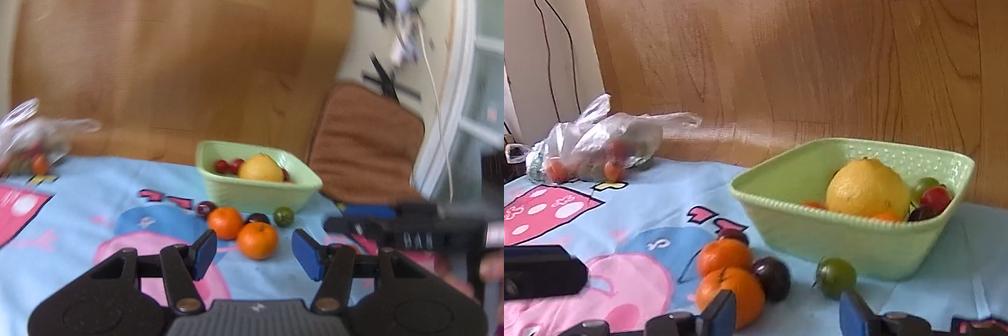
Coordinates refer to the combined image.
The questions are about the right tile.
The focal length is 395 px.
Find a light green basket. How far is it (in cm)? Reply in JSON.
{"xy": [838, 237], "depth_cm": 25.3}
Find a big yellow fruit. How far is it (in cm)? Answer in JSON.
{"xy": [867, 188], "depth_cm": 28.3}
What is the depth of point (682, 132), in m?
0.559
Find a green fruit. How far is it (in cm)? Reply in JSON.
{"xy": [835, 275], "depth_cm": 24.1}
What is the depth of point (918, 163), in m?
0.364
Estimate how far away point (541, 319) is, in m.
0.251
